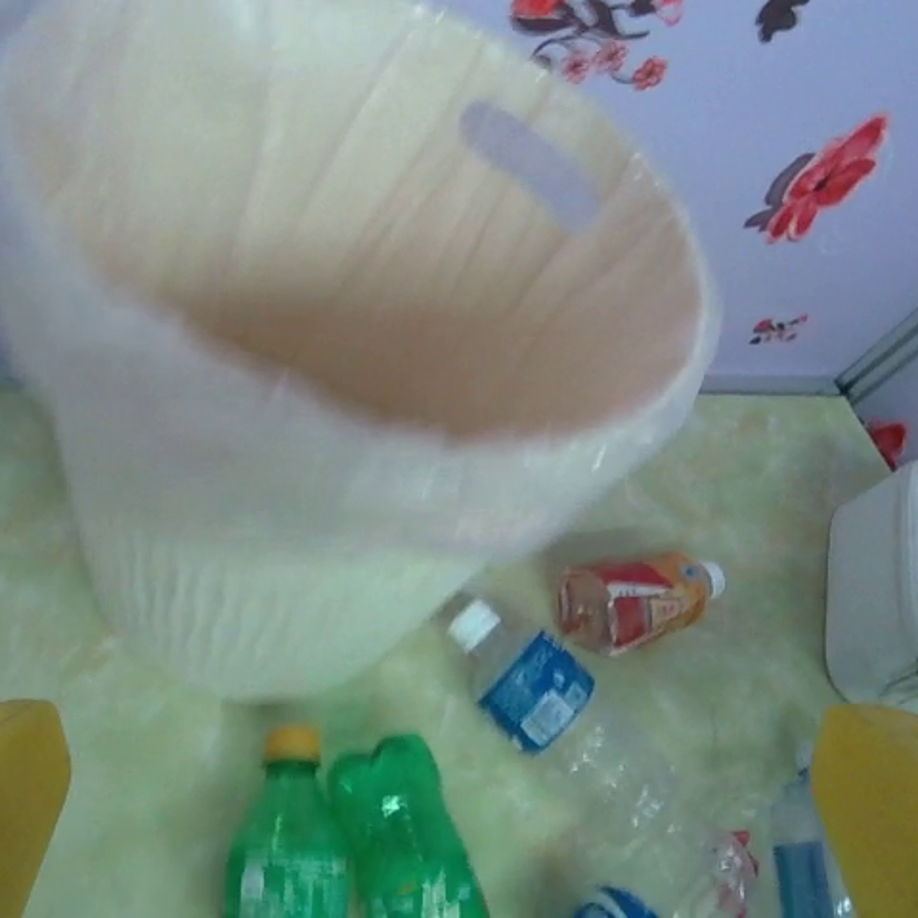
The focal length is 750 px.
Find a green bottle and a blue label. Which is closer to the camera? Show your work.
Green bottle: at (410, 855), depth ≈ 37.0 cm
Blue label: at (546, 689), depth ≈ 44.1 cm
Compare the depths: 37.0 < 44.1
Closer to the camera: green bottle
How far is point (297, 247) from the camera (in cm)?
43.2
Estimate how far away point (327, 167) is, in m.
0.395
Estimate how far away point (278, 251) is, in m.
0.433
